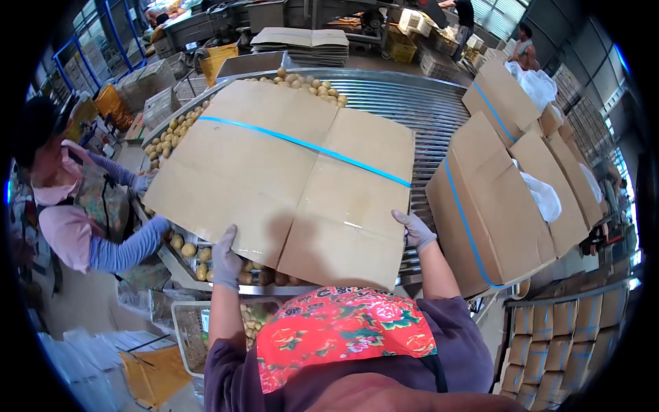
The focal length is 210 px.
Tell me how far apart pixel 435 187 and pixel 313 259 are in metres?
0.44

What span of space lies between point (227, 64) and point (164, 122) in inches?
19.93

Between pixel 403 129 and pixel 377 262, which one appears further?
pixel 403 129

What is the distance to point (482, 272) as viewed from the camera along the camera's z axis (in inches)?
14.50

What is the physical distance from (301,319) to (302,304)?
2.34 inches

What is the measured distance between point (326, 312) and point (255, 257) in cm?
20.8

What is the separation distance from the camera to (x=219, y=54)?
4.207 ft

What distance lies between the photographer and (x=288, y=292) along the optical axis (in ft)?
1.70

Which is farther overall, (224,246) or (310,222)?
(310,222)

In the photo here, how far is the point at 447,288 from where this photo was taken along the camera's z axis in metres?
0.37

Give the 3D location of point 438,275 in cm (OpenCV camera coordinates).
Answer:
(23.6, 16.0, 39.8)

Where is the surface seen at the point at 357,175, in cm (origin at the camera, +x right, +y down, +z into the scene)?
(6.9, -6.8, 53.3)

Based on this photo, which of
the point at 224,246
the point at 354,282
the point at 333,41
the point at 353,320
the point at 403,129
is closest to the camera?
the point at 353,320

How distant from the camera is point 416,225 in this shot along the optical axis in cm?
48.2

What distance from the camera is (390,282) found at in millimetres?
454

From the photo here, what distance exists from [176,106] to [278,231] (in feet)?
5.58

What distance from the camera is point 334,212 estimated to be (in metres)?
0.48

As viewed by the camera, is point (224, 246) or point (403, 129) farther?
point (403, 129)

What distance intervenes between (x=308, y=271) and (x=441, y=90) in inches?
45.30

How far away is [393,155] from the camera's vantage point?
0.58 m

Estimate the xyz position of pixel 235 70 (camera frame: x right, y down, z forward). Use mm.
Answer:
(-556, -770, 964)

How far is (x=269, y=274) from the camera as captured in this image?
0.56 metres

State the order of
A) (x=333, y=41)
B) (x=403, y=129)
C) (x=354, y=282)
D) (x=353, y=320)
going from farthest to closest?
(x=333, y=41) > (x=403, y=129) > (x=354, y=282) > (x=353, y=320)
